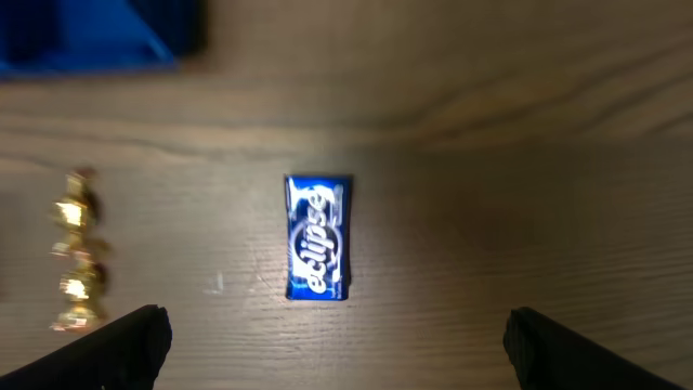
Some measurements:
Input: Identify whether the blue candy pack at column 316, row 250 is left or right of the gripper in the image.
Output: Left
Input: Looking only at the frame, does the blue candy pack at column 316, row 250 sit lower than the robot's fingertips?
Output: No
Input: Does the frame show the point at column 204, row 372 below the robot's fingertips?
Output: Yes
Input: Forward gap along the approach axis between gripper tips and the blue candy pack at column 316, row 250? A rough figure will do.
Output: 4 inches
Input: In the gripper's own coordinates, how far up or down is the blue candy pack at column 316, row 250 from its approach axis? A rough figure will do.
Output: Down 2 inches
